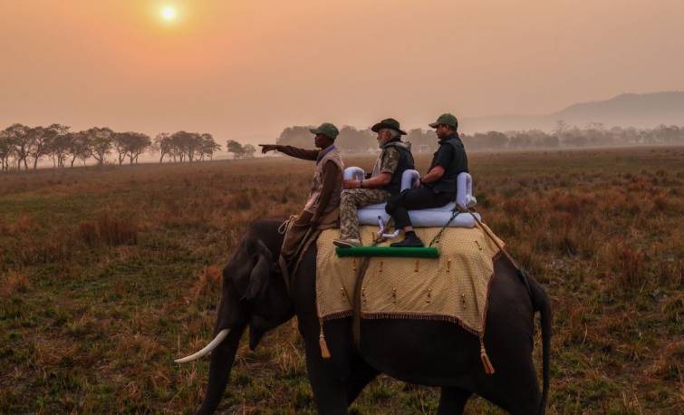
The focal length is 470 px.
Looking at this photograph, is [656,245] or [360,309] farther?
[656,245]

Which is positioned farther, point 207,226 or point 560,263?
point 207,226

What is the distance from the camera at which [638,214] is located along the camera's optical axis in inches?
548

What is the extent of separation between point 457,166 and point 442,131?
37 centimetres

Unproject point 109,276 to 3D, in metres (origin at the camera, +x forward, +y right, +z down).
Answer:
(10.13, -5.04, 1.50)

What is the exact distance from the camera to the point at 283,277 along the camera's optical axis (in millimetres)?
4152

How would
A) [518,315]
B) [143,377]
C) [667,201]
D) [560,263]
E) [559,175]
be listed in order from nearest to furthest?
1. [518,315]
2. [143,377]
3. [560,263]
4. [667,201]
5. [559,175]

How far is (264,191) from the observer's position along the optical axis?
83.4ft

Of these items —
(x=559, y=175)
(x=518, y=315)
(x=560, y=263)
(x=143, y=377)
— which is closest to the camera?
(x=518, y=315)

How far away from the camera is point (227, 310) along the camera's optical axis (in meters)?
4.11

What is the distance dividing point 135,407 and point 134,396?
7.1 inches

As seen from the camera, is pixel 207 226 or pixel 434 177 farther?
pixel 207 226

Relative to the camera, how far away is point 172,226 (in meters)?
15.7

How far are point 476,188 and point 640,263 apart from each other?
1660 centimetres

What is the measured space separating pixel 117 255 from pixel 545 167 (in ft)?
123

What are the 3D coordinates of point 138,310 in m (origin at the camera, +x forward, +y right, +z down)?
(8.07, -3.51, 1.77)

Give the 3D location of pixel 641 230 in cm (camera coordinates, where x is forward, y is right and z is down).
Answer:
(1216, 779, 60)

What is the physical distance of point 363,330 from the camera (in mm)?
3773

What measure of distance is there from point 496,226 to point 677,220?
4979 mm

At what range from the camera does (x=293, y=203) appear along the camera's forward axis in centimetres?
2020

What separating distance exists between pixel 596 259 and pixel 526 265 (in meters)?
1.50

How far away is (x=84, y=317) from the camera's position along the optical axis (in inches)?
300

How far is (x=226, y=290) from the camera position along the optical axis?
13.6ft
